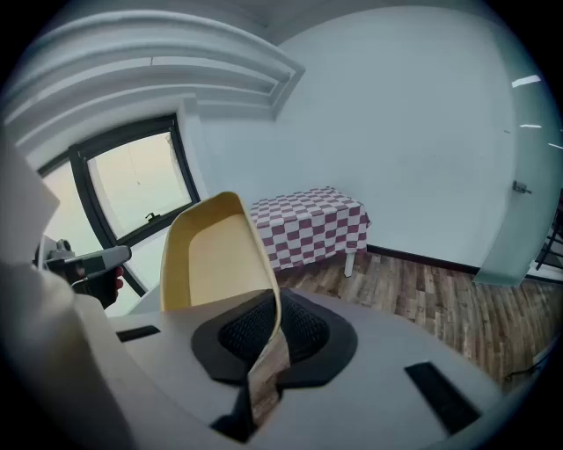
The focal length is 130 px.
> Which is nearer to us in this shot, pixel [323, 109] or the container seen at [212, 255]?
The container seen at [212, 255].
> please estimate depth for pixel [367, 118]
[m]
0.837 meters.
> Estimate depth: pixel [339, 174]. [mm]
1238 millimeters.
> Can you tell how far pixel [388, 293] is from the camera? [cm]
90.6 centimeters.
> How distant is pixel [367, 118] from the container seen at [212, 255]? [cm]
143.1 centimeters.
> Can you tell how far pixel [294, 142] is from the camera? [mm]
1371 millimeters.
